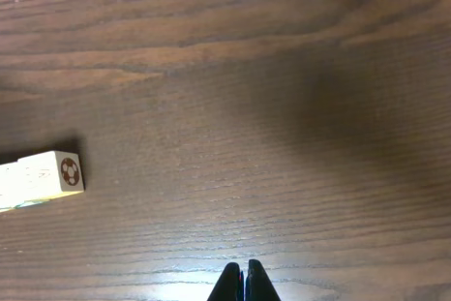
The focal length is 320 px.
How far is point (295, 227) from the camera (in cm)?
22.8
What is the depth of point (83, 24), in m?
0.253
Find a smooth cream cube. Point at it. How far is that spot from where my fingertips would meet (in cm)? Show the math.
Where the fingertips would meet: pixel (237, 288), depth ≈ 9.5 cm
Smooth cream cube: pixel (52, 170), depth ≈ 21.9 cm
Ahead = object depth - fingertip depth = 21.9 - 9.5 = 12.4 cm
Right of the fingertips ≈ -13.0 cm
Down from the fingertips ≈ -3.6 cm
Straight-line distance = √(ahead² + right² + down²) = √(12.4² + (-13.0)² + (-3.6)²) = 18.3 cm
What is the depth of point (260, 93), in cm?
23.6
